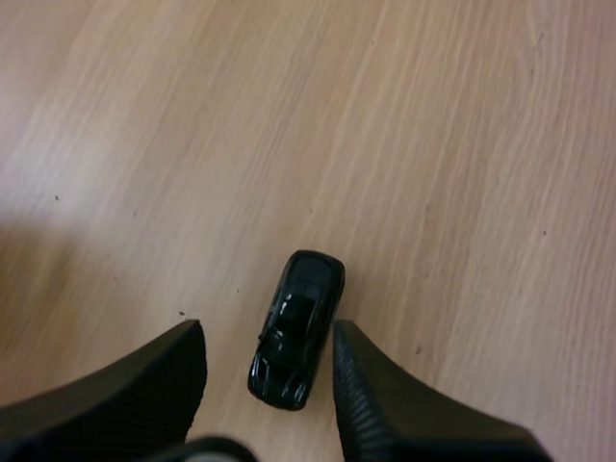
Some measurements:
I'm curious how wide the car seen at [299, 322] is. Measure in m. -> 0.026
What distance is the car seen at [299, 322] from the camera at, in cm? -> 15.3
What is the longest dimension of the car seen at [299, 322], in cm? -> 6.7
